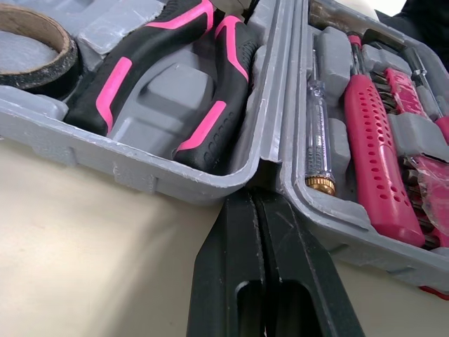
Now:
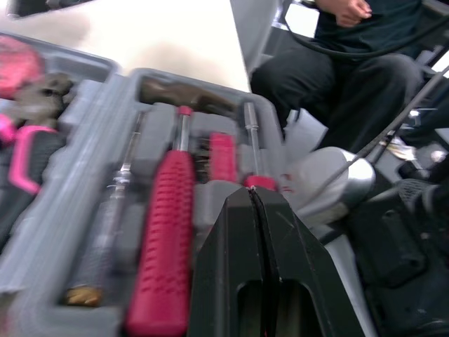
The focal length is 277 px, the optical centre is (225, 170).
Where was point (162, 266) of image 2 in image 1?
[390, 179]
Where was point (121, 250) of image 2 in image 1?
[336, 155]
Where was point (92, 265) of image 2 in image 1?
[320, 161]
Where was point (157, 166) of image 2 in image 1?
[347, 86]
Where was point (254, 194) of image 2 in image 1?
on the gripper
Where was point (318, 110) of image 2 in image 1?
hidden
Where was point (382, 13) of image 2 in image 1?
out of view
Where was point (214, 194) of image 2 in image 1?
[413, 125]
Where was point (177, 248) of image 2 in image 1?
[396, 167]
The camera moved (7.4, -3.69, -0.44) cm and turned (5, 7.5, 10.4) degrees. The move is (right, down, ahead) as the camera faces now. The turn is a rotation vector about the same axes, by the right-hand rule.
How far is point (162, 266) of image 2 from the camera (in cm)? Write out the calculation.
Match in image 1: (390, 179)
Lens distortion: small
With the camera's turn undone = (390, 179) rotated by (-5, -7.5, -10.4) degrees = (346, 177)
Disparity in x = 346 - 162 = 184 px
Pixels from centre = 346 - 225 = 121 px
Depth = (focal length * move right - pixels from centre * move ahead) / disparity = (277 * 7.4 - 121 * (-0.44)) / 184 = (2049.8 - (-53.24)) / 184 = 2103.04 / 184 = 11.4 cm
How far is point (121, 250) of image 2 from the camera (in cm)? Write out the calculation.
Match in image 1: (336, 155)
Lens distortion: small
With the camera's turn undone = (336, 155) rotated by (-5, -7.5, -10.4) degrees = (294, 163)
Disparity in x = 294 - 121 = 173 px
Pixels from centre = 294 - 225 = 69 px
Depth = (focal length * move right - pixels from centre * move ahead) / disparity = (277 * 7.4 - 69 * (-0.44)) / 173 = (2049.8 - (-30.36)) / 173 = 2080.16 / 173 = 12.0 cm
